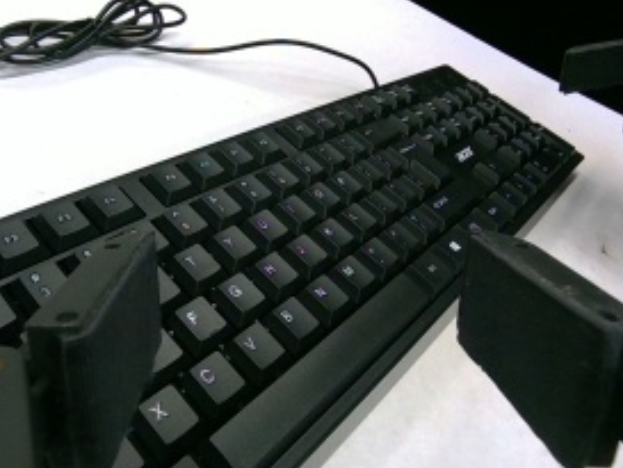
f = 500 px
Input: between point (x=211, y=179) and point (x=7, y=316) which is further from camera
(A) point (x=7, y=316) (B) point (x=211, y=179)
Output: B
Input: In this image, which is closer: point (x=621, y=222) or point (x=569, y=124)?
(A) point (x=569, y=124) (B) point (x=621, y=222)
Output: B
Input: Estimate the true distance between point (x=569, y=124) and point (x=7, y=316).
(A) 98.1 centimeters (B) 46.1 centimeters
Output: B
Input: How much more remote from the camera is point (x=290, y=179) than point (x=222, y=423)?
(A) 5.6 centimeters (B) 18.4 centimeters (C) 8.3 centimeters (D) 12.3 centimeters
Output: C
